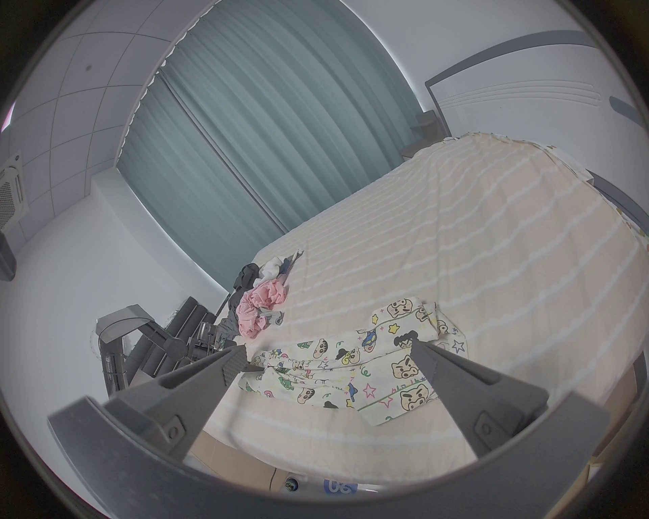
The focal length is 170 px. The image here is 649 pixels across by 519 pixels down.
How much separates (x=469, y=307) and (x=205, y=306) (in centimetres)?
294.1

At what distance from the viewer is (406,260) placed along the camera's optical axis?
18.83 inches

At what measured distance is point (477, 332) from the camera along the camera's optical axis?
0.763ft

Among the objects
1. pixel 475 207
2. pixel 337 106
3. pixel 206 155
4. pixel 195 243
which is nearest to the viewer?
pixel 475 207

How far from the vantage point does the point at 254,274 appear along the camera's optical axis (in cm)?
82.4

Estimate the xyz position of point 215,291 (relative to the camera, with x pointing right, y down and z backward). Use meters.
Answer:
(-1.723, 0.504, -2.490)

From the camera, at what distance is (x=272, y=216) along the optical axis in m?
1.791

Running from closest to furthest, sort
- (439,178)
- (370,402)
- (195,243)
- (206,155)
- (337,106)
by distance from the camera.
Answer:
(370,402)
(439,178)
(337,106)
(206,155)
(195,243)

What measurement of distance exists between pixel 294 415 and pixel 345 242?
0.658 meters

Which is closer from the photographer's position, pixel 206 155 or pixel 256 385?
pixel 256 385

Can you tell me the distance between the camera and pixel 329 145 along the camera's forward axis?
4.437 feet

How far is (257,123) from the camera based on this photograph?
49.56 inches

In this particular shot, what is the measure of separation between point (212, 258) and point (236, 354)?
8.764 ft

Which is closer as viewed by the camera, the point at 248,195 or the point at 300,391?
the point at 300,391

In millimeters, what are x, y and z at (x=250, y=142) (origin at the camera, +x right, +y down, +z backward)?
(-683, -1083, -1365)

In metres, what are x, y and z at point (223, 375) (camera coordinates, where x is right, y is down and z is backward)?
(-0.047, 0.055, -0.067)

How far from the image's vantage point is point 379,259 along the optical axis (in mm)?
552

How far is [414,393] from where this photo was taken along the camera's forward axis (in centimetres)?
21.4

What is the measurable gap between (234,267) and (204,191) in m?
1.098

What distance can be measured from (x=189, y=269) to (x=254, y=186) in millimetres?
1699

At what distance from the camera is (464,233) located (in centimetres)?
38.5

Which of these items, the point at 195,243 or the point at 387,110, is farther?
the point at 195,243

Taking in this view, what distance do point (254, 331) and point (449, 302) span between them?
67.1 centimetres
